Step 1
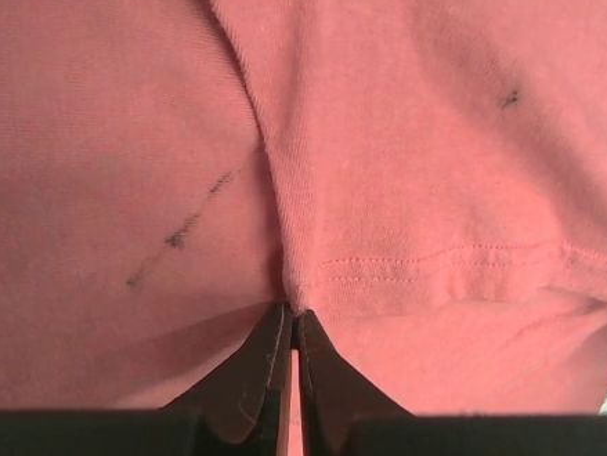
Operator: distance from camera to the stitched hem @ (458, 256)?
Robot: 17.1 centimetres
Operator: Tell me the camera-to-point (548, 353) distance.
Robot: 23.8 centimetres
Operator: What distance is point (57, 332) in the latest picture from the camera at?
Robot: 12.0 centimetres
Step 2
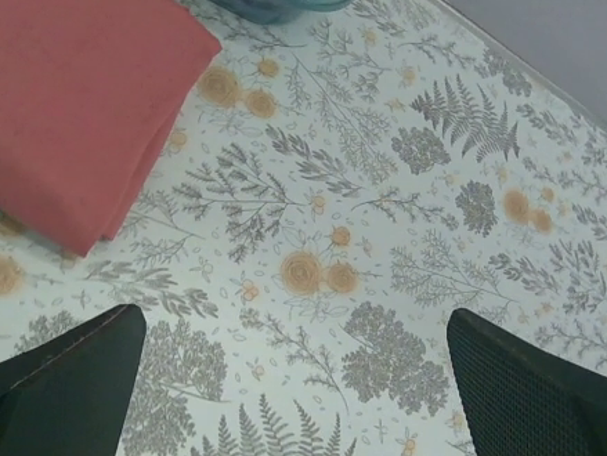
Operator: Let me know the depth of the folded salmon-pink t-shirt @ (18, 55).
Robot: 36.7 centimetres
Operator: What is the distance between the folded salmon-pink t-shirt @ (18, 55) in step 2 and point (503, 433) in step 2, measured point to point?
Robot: 38.3 centimetres
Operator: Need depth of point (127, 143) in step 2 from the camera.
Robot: 40.1 centimetres
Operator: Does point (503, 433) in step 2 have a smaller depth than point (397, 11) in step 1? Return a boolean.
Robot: true
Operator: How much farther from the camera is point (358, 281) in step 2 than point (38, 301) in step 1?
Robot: 39.0 centimetres
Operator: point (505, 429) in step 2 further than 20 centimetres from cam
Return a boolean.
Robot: false
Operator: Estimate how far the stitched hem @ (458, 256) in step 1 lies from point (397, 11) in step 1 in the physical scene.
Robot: 7.7 centimetres
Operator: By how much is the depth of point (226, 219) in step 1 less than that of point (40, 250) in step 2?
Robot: 26.1 centimetres
